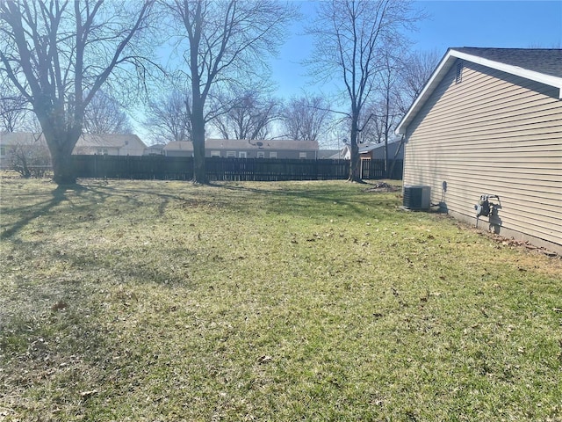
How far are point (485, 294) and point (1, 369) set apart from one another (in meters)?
4.60

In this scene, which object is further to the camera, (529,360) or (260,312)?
(260,312)

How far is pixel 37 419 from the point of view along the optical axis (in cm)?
200

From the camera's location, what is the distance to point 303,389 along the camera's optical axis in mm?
2291

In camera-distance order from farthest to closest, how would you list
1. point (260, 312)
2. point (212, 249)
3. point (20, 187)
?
point (20, 187) → point (212, 249) → point (260, 312)

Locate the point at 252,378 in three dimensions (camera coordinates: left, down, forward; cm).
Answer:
(20, 119, 240)

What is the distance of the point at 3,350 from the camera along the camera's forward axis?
2.69 m

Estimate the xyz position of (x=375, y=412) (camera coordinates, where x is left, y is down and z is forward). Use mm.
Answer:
(-580, 1238, 2072)

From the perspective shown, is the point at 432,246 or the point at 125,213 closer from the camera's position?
the point at 432,246

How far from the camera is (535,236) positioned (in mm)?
6109

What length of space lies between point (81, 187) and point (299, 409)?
54.1ft

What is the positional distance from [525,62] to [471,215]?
3453 mm

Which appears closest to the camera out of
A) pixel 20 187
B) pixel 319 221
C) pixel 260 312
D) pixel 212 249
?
pixel 260 312

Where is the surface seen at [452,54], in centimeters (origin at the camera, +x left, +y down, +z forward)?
(-458, -416, 899)

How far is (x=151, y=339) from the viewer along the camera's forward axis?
2902 mm

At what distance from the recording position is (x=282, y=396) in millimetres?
2221

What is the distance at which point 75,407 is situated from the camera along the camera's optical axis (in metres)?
2.11

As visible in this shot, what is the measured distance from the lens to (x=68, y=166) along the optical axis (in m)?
16.8

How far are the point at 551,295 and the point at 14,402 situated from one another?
197 inches

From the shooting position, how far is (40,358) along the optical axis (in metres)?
2.61

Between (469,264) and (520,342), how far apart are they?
233cm

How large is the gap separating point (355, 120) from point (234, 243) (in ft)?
60.7

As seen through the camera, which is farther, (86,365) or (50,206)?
(50,206)
